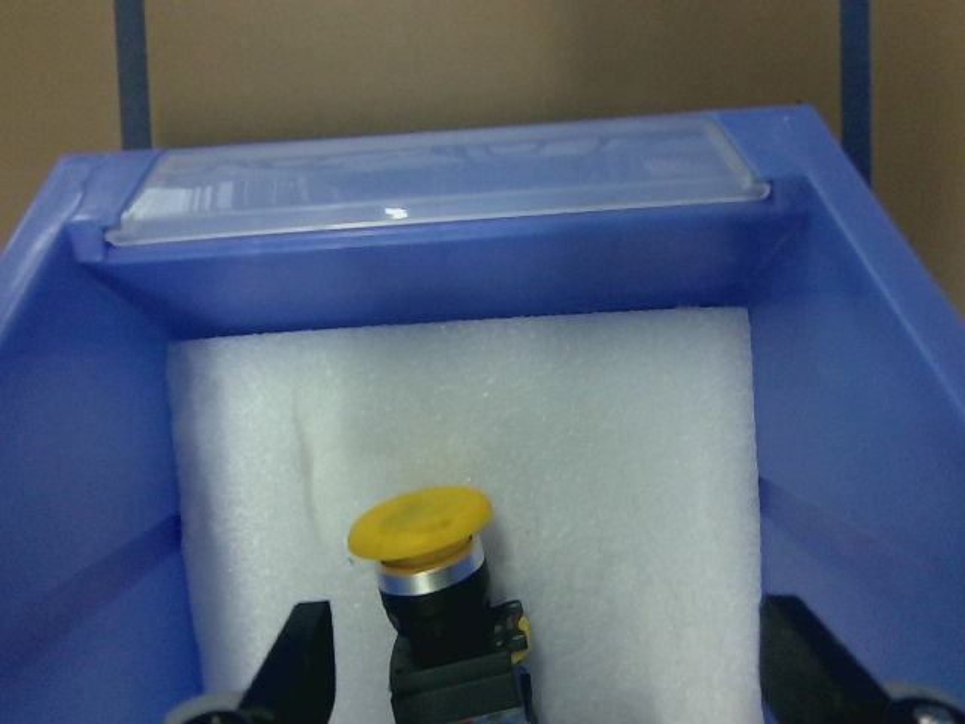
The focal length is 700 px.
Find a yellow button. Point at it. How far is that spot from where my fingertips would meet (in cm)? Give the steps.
Where the fingertips would meet: at (540, 615), depth: about 16.0 cm
Yellow button: at (427, 521), depth: about 18.1 cm
Forward = object depth - fingertip depth = 18.1 - 16.0 = 2.1 cm
Right of the fingertips: about -2.8 cm
Down from the fingertips: about -1.7 cm
Total distance = sqrt(forward^2 + right^2 + down^2) = sqrt(2.1^2 + (-2.8)^2 + (-1.7)^2) = 3.9 cm
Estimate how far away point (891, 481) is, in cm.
14.1
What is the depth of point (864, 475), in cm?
15.1
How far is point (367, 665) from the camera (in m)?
0.210
